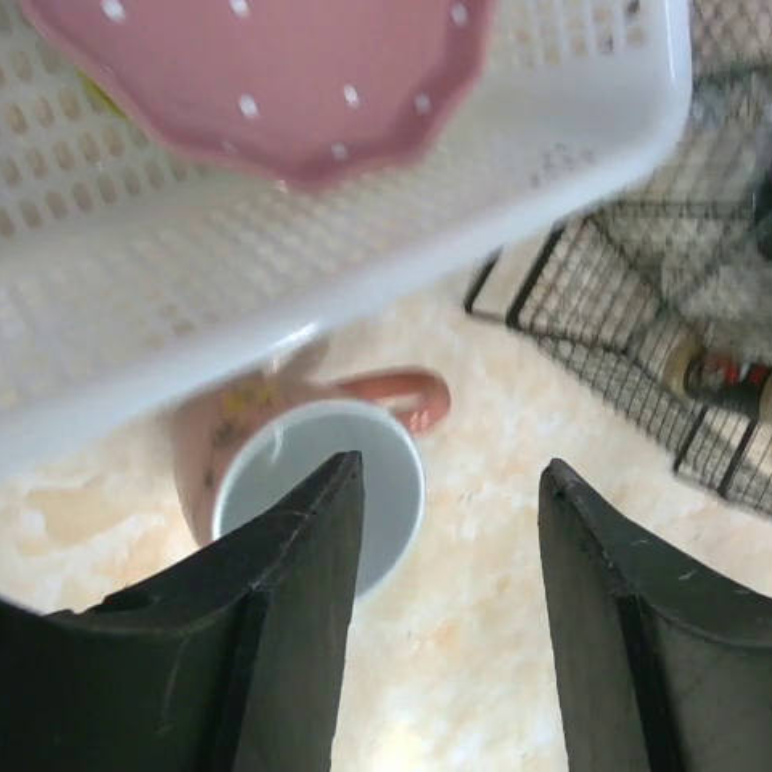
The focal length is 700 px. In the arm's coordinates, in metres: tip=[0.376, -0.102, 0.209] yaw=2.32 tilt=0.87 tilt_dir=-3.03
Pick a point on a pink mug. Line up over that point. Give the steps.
Pink mug: at (256, 430)
Spot straight below the gripper: (265, 390)
Offset right in the image ~ -0.007 m
Offset up in the image ~ -0.009 m
Image right, in the arm's axes = (cos(yaw), sin(yaw)) = (cos(2.32), sin(2.32)) = (-0.681, 0.732)
Image up, in the arm's axes = (-sin(yaw), cos(yaw)) = (-0.732, -0.681)
Move = offset right * image right + offset up * image up = -0.007 * (-0.681, 0.732) + (-0.009) * (-0.732, -0.681) = (0.011, 0.001) m
New position = tip + move = (0.376, -0.102) + (0.011, 0.001) = (0.387, -0.101) m
Distance to move = sqrt(0.011**2 + 0.001**2) = 0.011 m
Already lined up (within 0.02 m)? 0.011 < 0.02, so yes
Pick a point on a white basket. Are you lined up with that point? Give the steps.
White basket: at (20, 277)
Spot straight below the gripper: (265, 390)
Offset right in the image ~ -0.063 m
Offset up in the image ~ 0.037 m
Image right, in the arm's axes = (cos(yaw), sin(yaw)) = (cos(2.32), sin(2.32)) = (-0.681, 0.732)
Image up, in the arm's axes = (-sin(yaw), cos(yaw)) = (-0.732, -0.681)
Move = offset right * image right + offset up * image up = -0.063 * (-0.681, 0.732) + 0.037 * (-0.732, -0.681) = (0.016, -0.071) m
New position = tip + move = (0.376, -0.102) + (0.016, -0.071) = (0.392, -0.173) m
Distance to move = sqrt(0.016**2 + (-0.071)**2) = 0.073 m
Lined up (within 0.02 m)? 0.073 >= 0.02, so no
